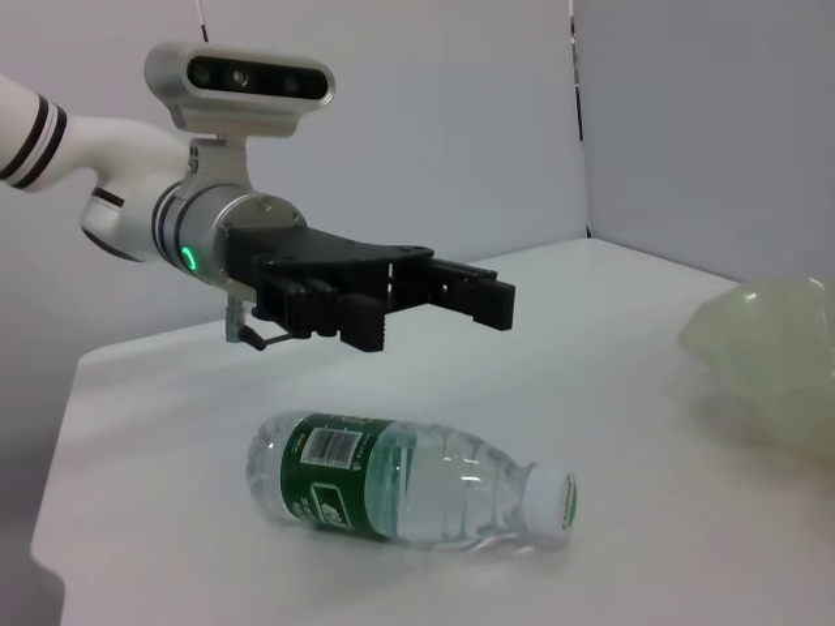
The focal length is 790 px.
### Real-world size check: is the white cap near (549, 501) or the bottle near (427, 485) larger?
bottle

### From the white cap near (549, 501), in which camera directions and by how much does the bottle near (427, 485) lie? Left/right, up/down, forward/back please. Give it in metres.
0.057 to the left, 0.001 up, 0.028 forward

